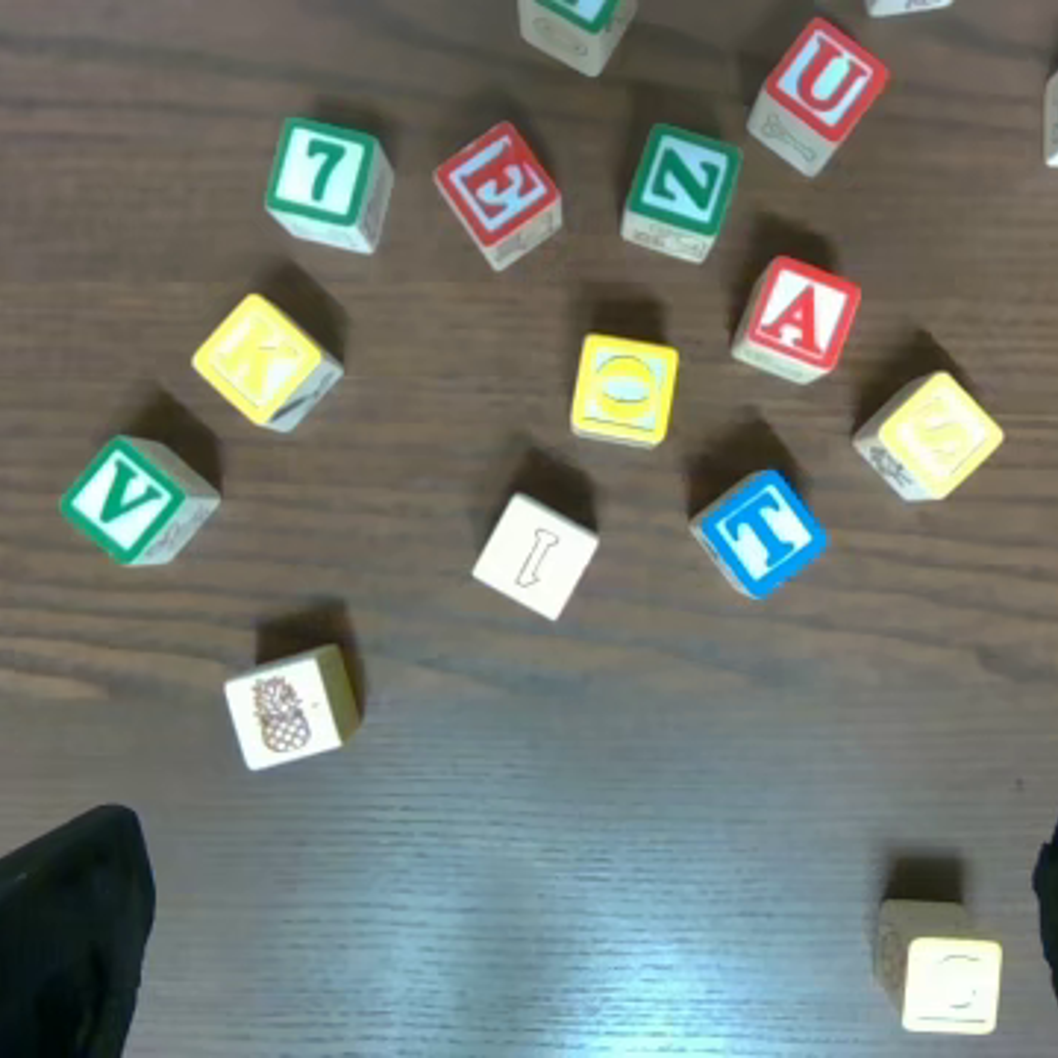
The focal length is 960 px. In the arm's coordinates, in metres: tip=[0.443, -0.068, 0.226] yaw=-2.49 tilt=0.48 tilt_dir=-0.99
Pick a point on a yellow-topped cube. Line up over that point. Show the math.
Yellow-topped cube: at (263, 362)
Spot straight below the gripper: (558, 643)
Error right in the picture ≈ -0.092 m
Error up in the picture ≈ 0.088 m
Picture right, in the arm's axes = (cos(yaw), sin(yaw)) = (cos(-2.49), sin(-2.49)) = (-0.795, -0.606)
Picture up, in the arm's axes = (-sin(yaw), cos(yaw)) = (0.606, -0.795)
Move = error right × picture right + error up × picture up = -0.092 × (-0.795, -0.606) + 0.088 × (0.606, -0.795) = (0.126, -0.014) m
New position = tip + move = (0.443, -0.068) + (0.126, -0.014) = (0.569, -0.082) m
Length of the move = √(0.126² + (-0.014)²) = 0.127 m
Already lined up (within 0.02 m)? 0.127 ≥ 0.02, so no
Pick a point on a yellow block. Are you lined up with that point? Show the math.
Yellow block: at (627, 368)
Spot straight below the gripper: (558, 643)
Error right in the picture ≈ 0.020 m
Error up in the picture ≈ 0.088 m
Picture right, in the arm's axes = (cos(yaw), sin(yaw)) = (cos(-2.49), sin(-2.49)) = (-0.795, -0.606)
Picture up, in the arm's axes = (-sin(yaw), cos(yaw)) = (0.606, -0.795)
Move = error right × picture right + error up × picture up = 0.020 × (-0.795, -0.606) + 0.088 × (0.606, -0.795) = (0.037, -0.082) m
New position = tip + move = (0.443, -0.068) + (0.037, -0.082) = (0.480, -0.150) m
Length of the move = √(0.037² + (-0.082)²) = 0.090 m
Lined up (within 0.02 m)? 0.090 ≥ 0.02, so no
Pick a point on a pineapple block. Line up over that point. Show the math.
Pineapple block: at (289, 700)
Spot straight below the gripper: (558, 643)
Error right in the picture ≈ -0.084 m
Error up in the picture ≈ -0.016 m
Picture right, in the arm's axes = (cos(yaw), sin(yaw)) = (cos(-2.49), sin(-2.49)) = (-0.795, -0.606)
Picture up, in the arm's axes = (-sin(yaw), cos(yaw)) = (0.606, -0.795)
Move = error right × picture right + error up × picture up = -0.084 × (-0.795, -0.606) + (-0.016) × (0.606, -0.795) = (0.057, 0.064) m
New position = tip + move = (0.443, -0.068) + (0.057, 0.064) = (0.500, -0.004) m
Length of the move = √(0.057² + 0.064²) = 0.086 m
Already lined up (within 0.02 m)? 0.086 ≥ 0.02, so no
